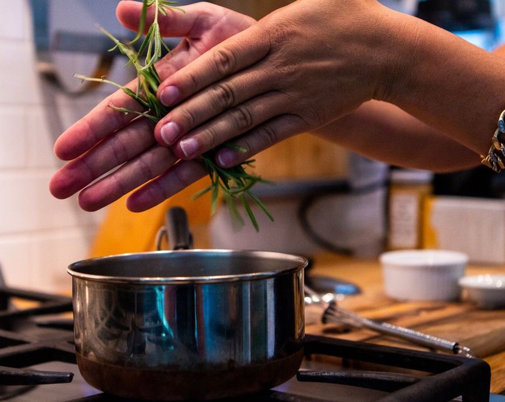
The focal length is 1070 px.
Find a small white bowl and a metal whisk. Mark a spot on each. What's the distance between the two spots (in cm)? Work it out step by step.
Small white bowl: pixel (423, 274), depth ~ 112.0 cm
Metal whisk: pixel (384, 326), depth ~ 92.2 cm
Difference in the image plane ~ 7.3 cm
Depth difference = 112.0 - 92.2 = 19.8 cm
Straight-line distance = sqrt(difference in the image plane**2 + depth difference**2) = sqrt(7.3**2 + 19.8**2) = 21.1 cm
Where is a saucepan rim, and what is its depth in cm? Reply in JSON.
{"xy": [123, 277], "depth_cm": 75.1}
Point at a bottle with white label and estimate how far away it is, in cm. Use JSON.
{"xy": [407, 207], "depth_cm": 152.0}
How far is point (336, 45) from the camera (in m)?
0.793
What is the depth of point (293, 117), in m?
0.815
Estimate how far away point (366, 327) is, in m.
0.940
